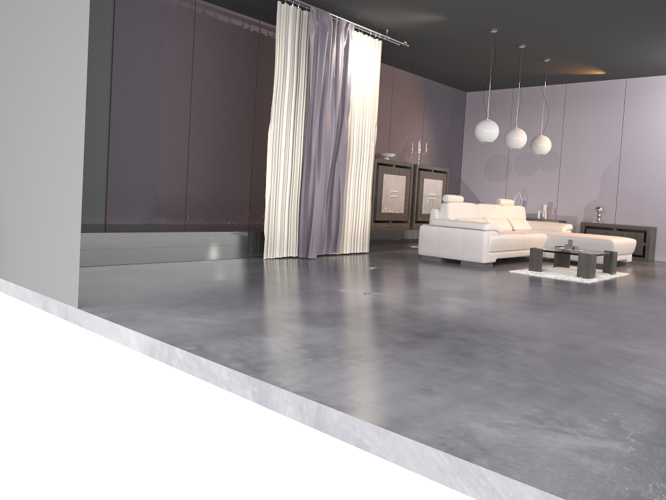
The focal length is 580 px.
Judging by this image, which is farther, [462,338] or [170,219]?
[170,219]

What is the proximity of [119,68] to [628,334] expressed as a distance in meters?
5.45

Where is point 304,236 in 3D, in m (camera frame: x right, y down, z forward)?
(-0.34, 0.18, 6.67)

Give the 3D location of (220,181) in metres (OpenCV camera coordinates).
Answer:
(-1.43, -0.51, 7.32)

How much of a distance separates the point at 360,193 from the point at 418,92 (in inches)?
143

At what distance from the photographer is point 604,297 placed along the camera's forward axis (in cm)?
508

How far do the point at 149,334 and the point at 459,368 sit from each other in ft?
5.03

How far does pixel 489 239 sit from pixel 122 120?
4.40 metres

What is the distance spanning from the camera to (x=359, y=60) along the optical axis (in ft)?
24.2

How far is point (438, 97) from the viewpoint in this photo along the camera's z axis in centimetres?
1093

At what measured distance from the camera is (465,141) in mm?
11681

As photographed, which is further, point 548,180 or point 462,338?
point 548,180

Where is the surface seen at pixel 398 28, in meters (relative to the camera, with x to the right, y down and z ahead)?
(0.86, -2.54, 7.59)

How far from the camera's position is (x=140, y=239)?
5.45 metres

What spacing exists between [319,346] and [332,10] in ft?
17.1

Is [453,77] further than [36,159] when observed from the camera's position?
Yes

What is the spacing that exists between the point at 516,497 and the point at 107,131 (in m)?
5.74

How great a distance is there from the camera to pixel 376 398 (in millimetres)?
2173

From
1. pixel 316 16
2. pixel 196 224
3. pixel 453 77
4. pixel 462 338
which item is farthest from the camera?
pixel 453 77

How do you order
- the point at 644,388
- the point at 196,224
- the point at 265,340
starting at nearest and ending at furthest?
the point at 644,388 → the point at 265,340 → the point at 196,224

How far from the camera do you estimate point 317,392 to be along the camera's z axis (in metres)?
2.20

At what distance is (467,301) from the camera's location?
4.43 metres

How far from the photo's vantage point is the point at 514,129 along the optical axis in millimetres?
7999
